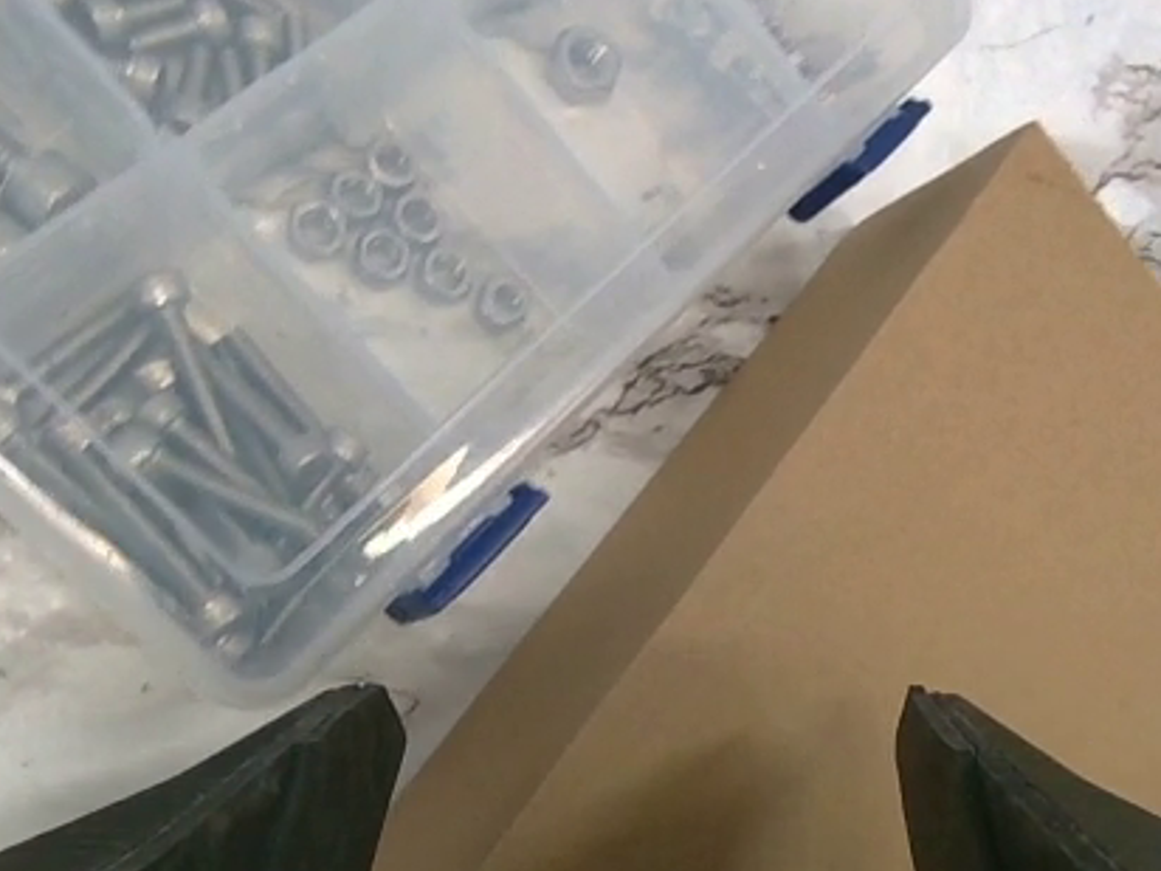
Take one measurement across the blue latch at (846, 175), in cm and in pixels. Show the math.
Actual span: about 3.6 cm
Opposite edges: (797, 222), (925, 102)
Span in the image = sqrt((925 - 797)^2 + (222 - 102)^2) = 175 px
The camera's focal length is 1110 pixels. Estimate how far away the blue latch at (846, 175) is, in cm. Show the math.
Depth = focal length * actual span / span in the image = 1110 * 3.6 / 175 = 22.8 cm
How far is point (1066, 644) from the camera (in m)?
0.20
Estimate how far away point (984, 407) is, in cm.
19.2
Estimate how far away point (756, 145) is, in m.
0.25
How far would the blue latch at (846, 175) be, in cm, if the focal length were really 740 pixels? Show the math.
Depth = focal length * actual span / span in the image = 740 * 3.6 / 175 = 15.2 cm
